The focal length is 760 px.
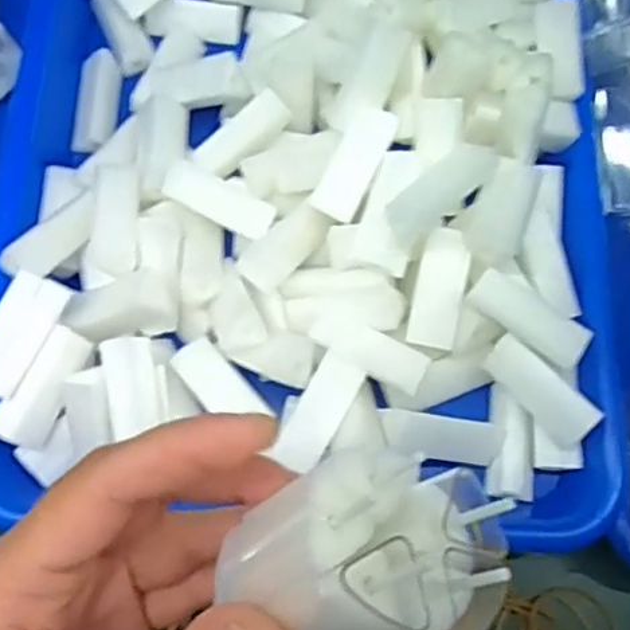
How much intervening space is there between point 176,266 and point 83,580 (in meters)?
0.139

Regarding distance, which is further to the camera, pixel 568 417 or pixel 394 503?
pixel 568 417

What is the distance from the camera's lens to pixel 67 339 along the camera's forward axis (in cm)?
28.4

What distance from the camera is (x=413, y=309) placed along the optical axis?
0.290m

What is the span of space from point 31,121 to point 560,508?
0.267 metres

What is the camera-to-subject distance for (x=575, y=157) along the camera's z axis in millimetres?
325

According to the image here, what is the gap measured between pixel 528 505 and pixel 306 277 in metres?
0.126

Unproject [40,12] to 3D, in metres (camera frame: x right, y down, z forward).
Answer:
(-0.124, -0.137, 0.344)

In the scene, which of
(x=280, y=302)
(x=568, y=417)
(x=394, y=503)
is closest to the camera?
(x=394, y=503)

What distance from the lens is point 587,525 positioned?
0.280 metres

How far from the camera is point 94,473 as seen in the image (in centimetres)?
17.7

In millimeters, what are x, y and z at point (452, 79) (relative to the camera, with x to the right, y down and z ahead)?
(53, -91, 297)

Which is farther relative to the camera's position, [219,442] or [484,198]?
[484,198]

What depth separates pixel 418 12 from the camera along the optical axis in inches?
12.14

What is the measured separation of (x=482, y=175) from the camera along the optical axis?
29.8 cm

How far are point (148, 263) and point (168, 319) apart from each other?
24 mm

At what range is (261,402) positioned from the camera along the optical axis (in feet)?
0.963

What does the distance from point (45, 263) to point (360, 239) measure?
0.405 ft

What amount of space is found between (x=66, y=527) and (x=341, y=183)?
0.174 meters

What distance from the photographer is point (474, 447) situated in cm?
30.2

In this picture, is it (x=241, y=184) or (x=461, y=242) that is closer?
(x=461, y=242)

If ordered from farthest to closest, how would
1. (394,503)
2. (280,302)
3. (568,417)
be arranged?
1. (280,302)
2. (568,417)
3. (394,503)

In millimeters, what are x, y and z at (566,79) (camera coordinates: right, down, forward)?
(107, -100, 325)
